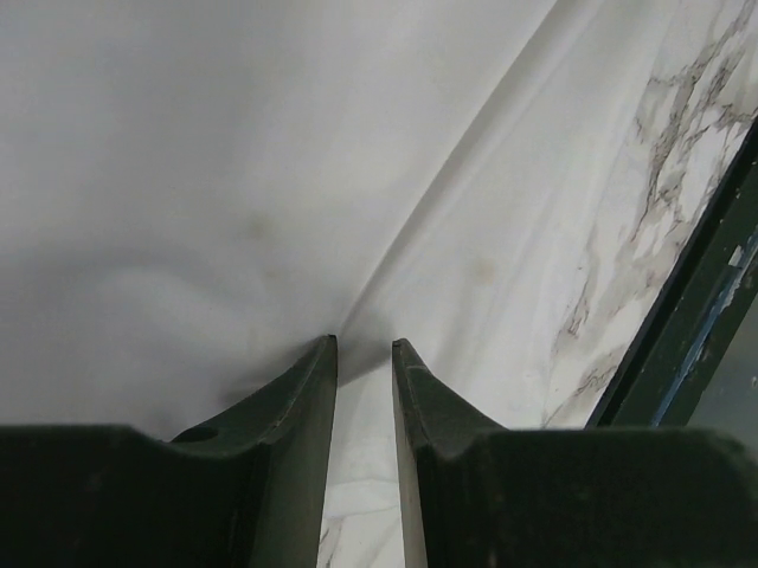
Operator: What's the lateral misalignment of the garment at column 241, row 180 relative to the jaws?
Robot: Maybe 3 cm to the left.
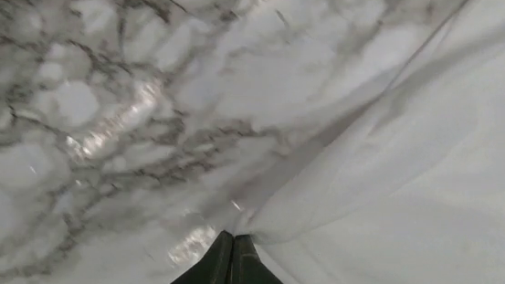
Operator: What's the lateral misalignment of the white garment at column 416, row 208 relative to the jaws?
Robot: Maybe 11 cm to the right.
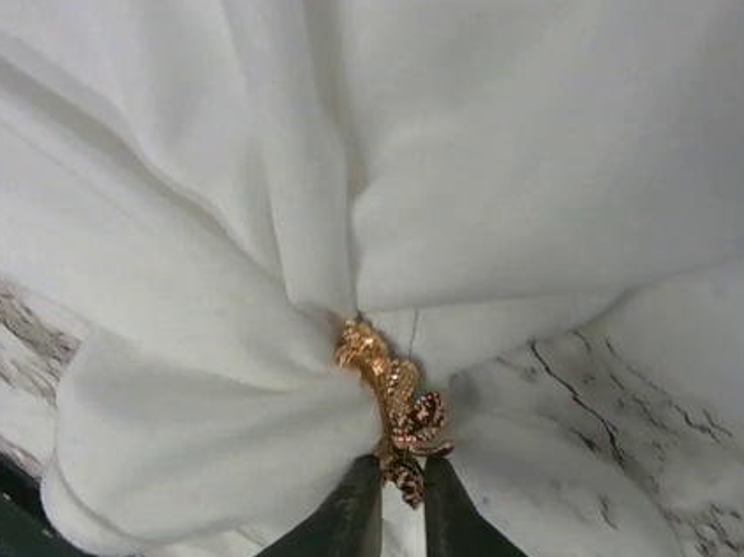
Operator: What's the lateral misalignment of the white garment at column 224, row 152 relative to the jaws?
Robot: Maybe 3 cm to the left.
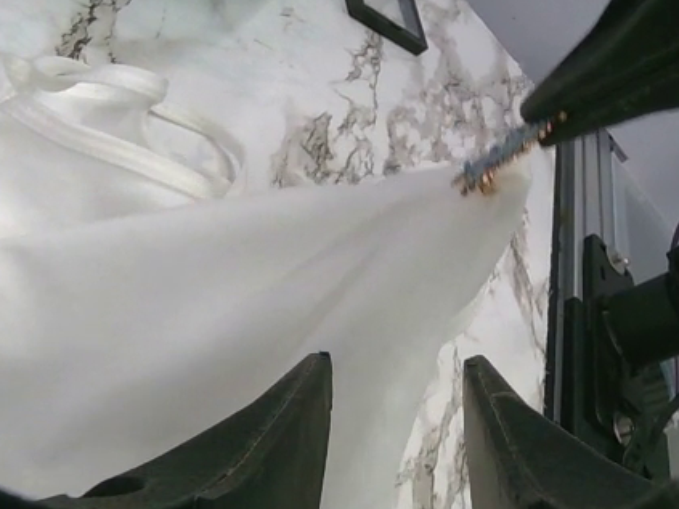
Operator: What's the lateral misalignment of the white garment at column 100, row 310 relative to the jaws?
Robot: Maybe 10 cm to the left.
